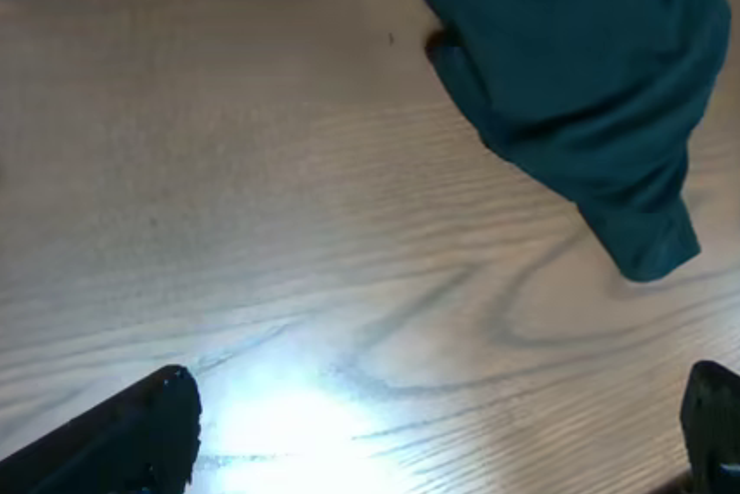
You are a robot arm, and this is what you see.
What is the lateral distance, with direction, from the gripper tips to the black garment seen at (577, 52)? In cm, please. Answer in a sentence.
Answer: Seen from the wrist camera, the black garment seen at (577, 52) is offset from the fingertips by 8.5 centimeters to the right.
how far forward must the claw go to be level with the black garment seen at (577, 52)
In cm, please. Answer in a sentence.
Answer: The along-axis distance from the fingertips to the black garment seen at (577, 52) works out to 25.6 centimeters.
